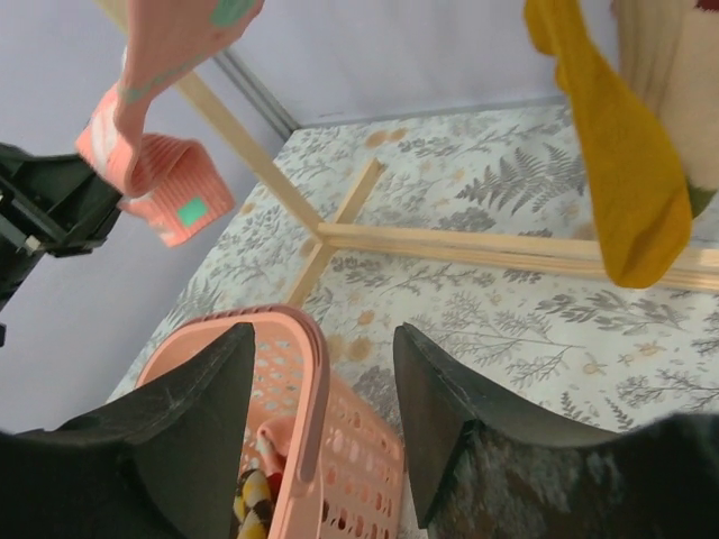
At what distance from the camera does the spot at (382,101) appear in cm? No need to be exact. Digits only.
76
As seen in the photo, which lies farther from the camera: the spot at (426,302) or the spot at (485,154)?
spot at (485,154)
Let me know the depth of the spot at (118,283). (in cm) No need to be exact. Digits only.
77
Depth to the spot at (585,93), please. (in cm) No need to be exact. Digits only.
24
